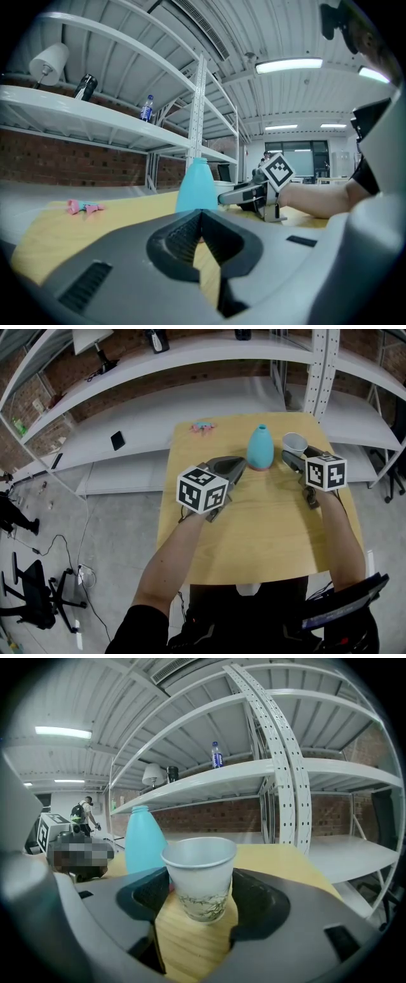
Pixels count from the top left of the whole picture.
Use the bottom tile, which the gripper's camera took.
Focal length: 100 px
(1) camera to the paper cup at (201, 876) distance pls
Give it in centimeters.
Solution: Roughly 6.4 centimeters
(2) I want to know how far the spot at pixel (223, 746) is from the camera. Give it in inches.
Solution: Roughly 26.7 inches
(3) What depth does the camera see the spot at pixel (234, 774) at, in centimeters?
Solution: Roughly 30.4 centimeters
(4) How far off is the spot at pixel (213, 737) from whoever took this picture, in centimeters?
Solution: Roughly 58.8 centimeters
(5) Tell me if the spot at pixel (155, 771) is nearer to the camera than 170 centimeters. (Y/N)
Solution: Y
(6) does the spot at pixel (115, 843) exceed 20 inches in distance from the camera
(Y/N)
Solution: Y
